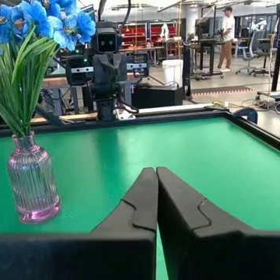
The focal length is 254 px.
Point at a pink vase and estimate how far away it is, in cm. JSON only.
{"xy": [34, 187], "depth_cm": 34.9}
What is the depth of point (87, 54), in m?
0.562
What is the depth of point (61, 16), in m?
0.247
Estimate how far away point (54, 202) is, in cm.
37.5
